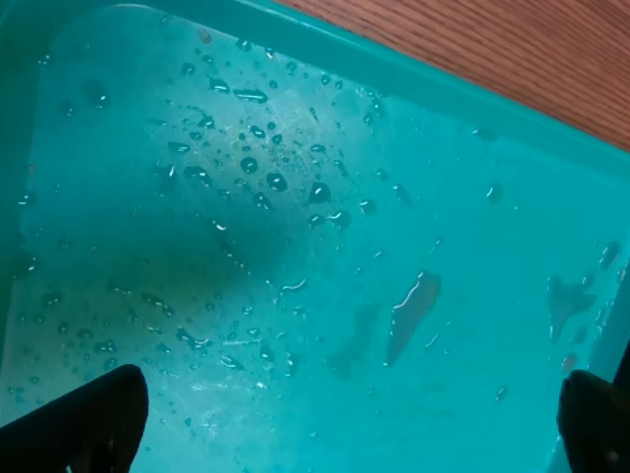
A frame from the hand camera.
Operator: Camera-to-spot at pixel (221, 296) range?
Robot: 20.6 cm.
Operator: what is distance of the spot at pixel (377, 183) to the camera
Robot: 21.9 cm.
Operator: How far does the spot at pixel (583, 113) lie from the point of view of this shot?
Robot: 25.8 cm.
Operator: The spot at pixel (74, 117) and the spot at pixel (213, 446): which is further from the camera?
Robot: The spot at pixel (213, 446).
